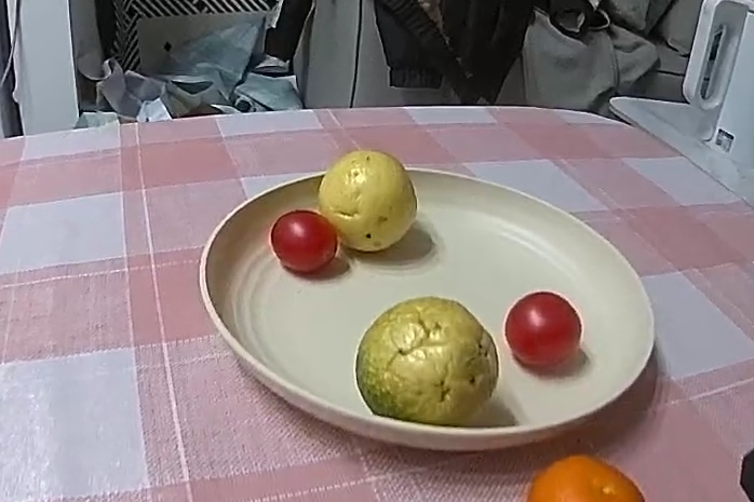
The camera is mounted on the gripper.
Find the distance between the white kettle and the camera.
around 67.4 cm
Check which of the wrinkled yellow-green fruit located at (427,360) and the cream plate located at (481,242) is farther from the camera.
the cream plate
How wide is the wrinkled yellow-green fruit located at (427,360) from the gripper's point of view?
around 4.6 cm
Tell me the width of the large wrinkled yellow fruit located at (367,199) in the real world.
around 4.3 cm
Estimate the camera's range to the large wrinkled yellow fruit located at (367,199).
around 30.1 cm
